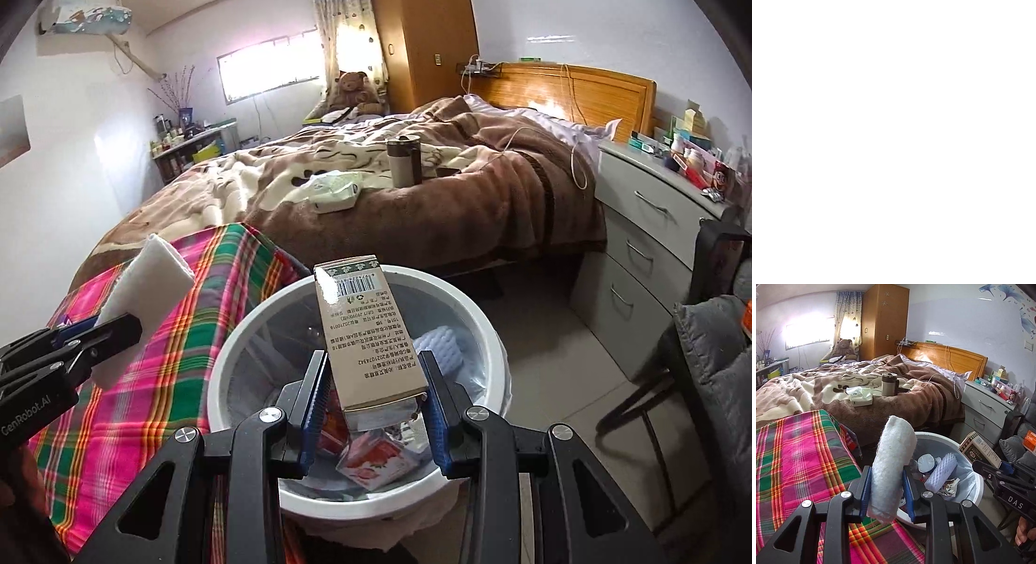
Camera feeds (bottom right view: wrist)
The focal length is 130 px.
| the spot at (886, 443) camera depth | 117 mm |
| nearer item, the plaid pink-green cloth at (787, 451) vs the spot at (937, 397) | The plaid pink-green cloth at (787, 451) |
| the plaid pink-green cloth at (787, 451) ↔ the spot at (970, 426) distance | 1017 mm |
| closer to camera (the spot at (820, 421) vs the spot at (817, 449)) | The spot at (817, 449) |
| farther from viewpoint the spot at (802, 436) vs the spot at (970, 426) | The spot at (970, 426) |
